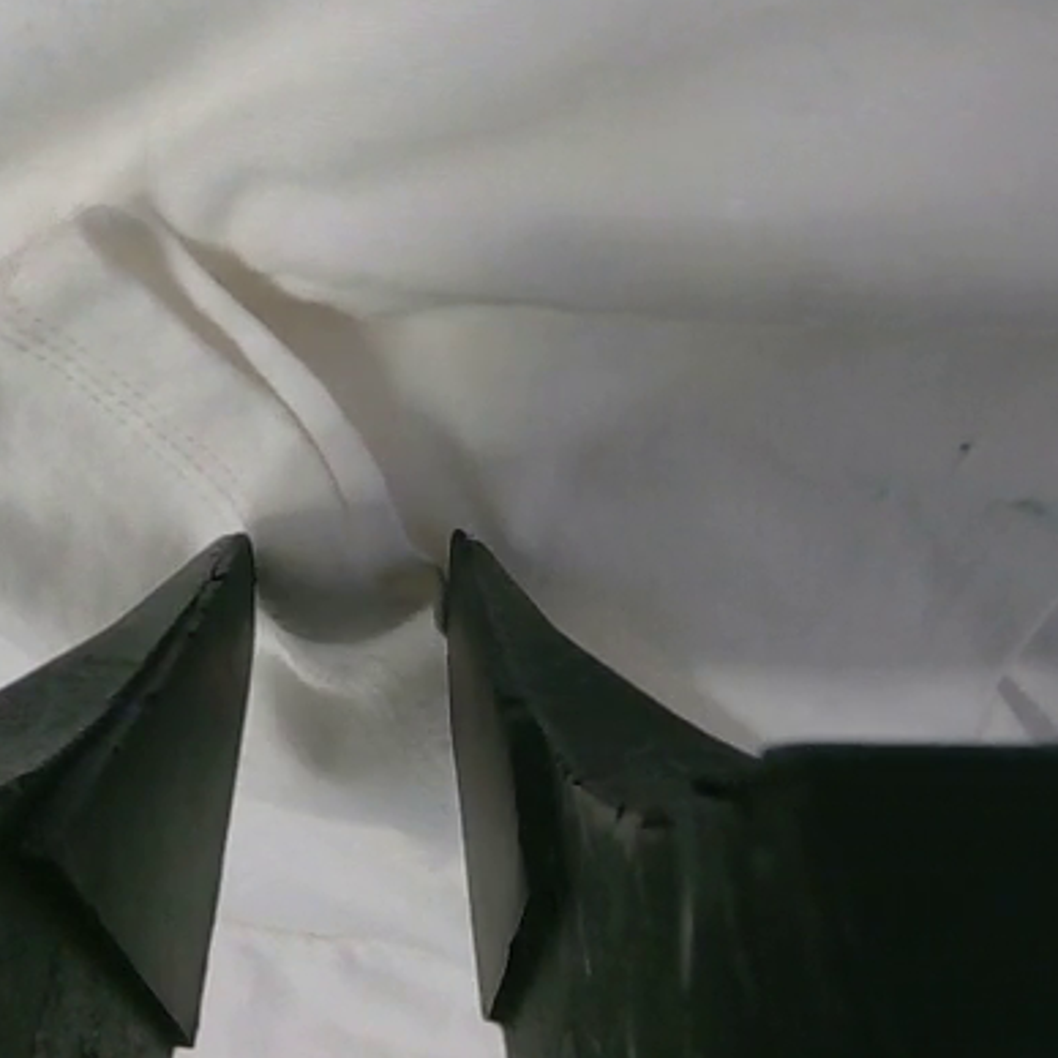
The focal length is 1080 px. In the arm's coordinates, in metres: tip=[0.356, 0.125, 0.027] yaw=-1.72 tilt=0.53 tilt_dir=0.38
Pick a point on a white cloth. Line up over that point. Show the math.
White cloth: pixel (693, 192)
Spot straight below the gripper: (348, 560)
Gap right in the picture ≈ 0.041 m
Gap up in the picture ≈ 0.053 m
Picture right, in the arm's axes = (cos(yaw), sin(yaw)) = (cos(-1.72), sin(-1.72)) = (-0.149, -0.989)
Picture up, in the arm's axes = (-sin(yaw), cos(yaw)) = (0.989, -0.149)
Move = gap right × picture right + gap up × picture up = 0.041 × (-0.149, -0.989) + 0.053 × (0.989, -0.149) = (0.046, -0.048) m
Goal = tip + move = (0.356, 0.125) + (0.046, -0.048) = (0.402, 0.077) m
Length of the move = √(0.046² + (-0.048)²) = 0.066 m
Already lined up (within 0.02 m)? 0.066 ≥ 0.02, so no
